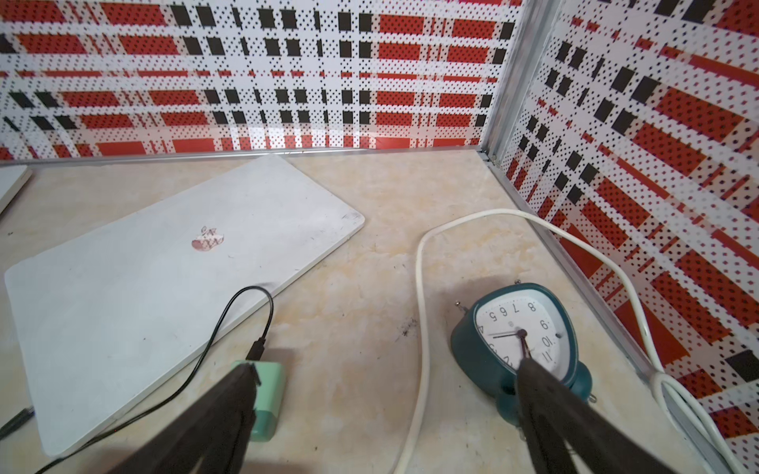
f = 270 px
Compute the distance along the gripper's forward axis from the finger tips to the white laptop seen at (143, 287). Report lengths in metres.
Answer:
Something like 0.145 m.
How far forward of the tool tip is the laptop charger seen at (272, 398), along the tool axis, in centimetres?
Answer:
That'd be 6.2 cm.
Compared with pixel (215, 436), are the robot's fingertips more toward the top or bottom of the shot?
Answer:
The robot's fingertips are nearer the top of the shot than pixel (215, 436).
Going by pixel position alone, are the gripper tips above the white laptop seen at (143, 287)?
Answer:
No.
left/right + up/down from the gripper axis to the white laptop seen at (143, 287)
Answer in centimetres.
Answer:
In gripper coordinates, pointing the fingers straight at the white laptop seen at (143, 287) calls for a shift of 23.5 cm to the left and 7.2 cm down.
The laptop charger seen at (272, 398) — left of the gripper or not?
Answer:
Yes
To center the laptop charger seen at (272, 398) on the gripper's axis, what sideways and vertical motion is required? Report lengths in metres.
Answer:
It's 0.082 m to the left and 0.102 m down in the gripper's frame.
